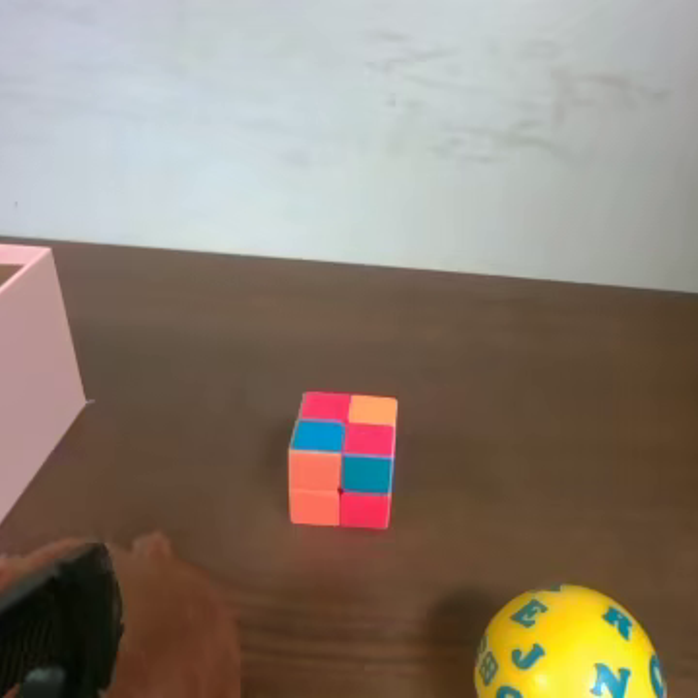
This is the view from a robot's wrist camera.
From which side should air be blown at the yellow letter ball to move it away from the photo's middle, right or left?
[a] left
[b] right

a

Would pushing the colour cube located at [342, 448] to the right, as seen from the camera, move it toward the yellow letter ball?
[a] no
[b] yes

b

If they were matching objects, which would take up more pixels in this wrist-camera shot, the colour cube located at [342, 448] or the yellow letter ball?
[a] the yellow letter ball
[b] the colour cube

a

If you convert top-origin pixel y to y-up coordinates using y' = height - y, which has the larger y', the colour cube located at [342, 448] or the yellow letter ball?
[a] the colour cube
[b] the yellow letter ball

a

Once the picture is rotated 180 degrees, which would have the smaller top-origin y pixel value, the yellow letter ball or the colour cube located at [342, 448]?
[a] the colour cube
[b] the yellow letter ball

b

